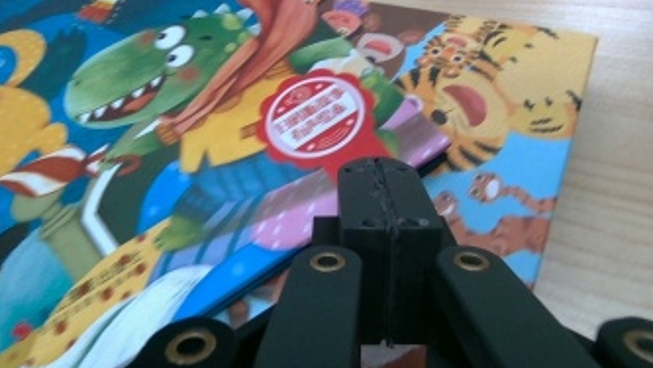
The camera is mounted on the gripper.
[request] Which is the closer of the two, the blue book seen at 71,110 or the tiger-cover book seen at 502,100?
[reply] the tiger-cover book
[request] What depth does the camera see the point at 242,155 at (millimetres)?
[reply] 130 mm
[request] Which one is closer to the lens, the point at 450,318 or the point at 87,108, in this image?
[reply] the point at 450,318
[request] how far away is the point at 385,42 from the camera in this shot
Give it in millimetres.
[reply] 151 mm
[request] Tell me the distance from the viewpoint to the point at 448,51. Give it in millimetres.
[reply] 143 mm
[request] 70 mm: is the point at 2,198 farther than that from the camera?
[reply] yes
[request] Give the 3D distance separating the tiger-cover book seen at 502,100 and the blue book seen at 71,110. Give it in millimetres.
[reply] 150 mm
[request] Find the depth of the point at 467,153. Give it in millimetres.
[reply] 123 mm
